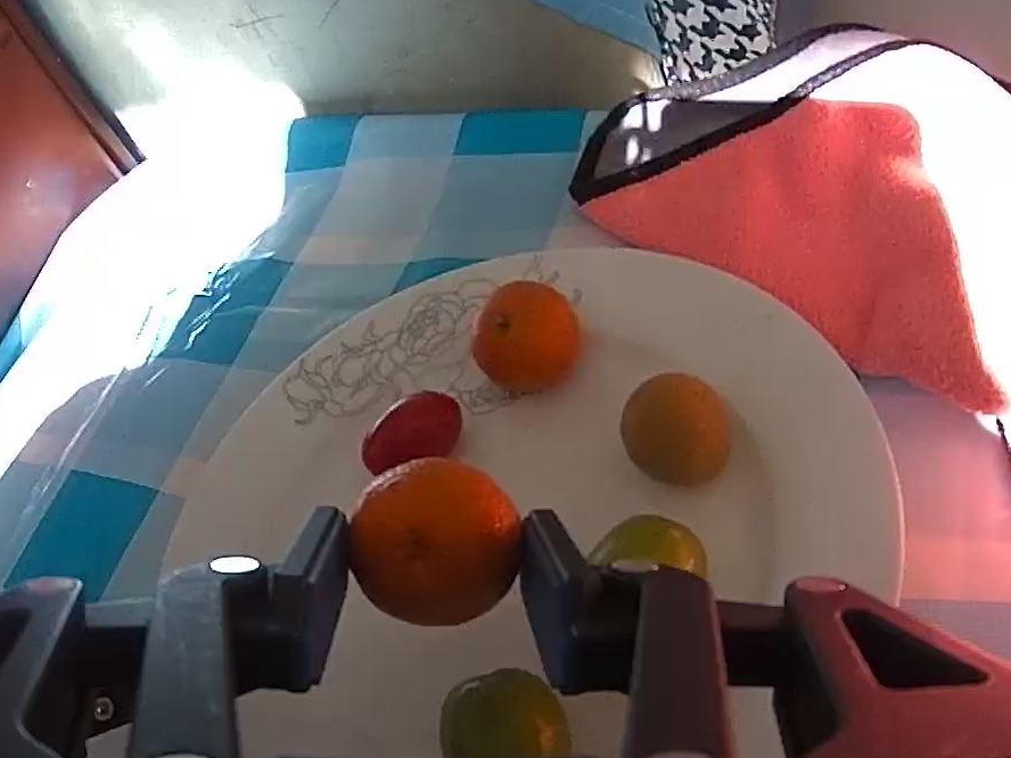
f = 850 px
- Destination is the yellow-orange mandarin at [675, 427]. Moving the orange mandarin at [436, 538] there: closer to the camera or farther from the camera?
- Farther.
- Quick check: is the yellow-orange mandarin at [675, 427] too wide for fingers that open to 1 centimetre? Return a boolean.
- True
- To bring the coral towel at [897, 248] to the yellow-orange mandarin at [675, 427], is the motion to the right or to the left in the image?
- Left.
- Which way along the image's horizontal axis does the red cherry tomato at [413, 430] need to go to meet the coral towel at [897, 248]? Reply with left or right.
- Right.
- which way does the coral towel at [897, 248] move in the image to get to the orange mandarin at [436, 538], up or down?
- Down.
